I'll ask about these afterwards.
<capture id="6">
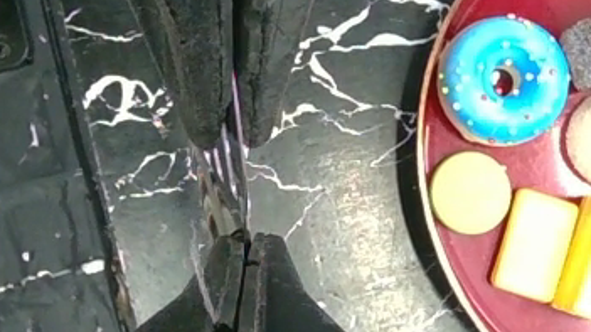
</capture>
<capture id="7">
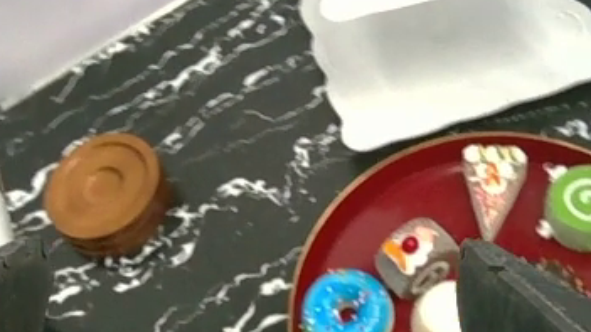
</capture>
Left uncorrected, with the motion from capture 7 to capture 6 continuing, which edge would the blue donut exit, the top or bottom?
top
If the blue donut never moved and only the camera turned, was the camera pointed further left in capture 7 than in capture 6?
no
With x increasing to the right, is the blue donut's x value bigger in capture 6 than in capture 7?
yes
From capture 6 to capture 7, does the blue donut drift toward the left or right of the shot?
left
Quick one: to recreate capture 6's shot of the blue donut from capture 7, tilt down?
yes
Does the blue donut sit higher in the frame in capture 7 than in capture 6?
no
